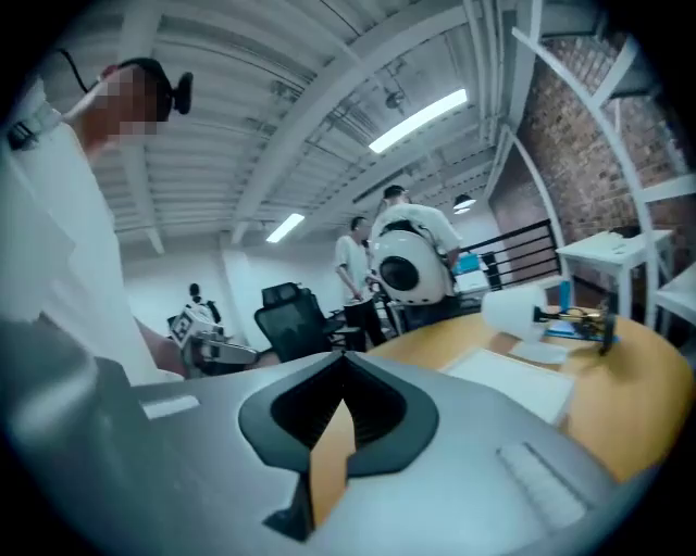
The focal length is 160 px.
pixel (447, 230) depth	78 centimeters
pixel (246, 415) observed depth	4 centimeters
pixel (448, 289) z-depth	81 centimeters
